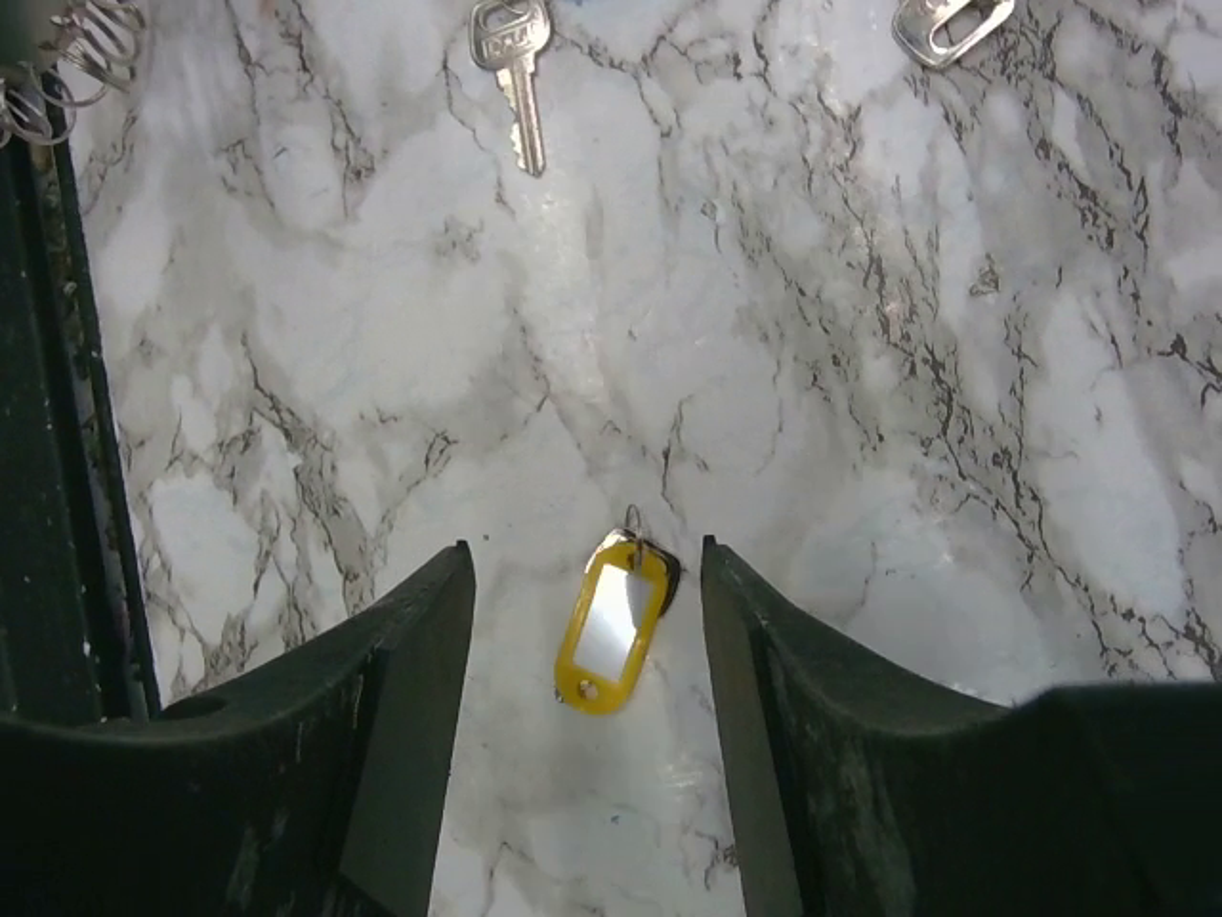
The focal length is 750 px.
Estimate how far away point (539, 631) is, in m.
0.212
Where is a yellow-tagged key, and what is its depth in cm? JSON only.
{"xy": [631, 581], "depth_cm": 20.2}
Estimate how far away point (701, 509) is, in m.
0.198
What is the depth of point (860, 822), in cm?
5.6
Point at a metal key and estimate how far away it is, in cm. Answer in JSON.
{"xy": [506, 46], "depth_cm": 21.1}
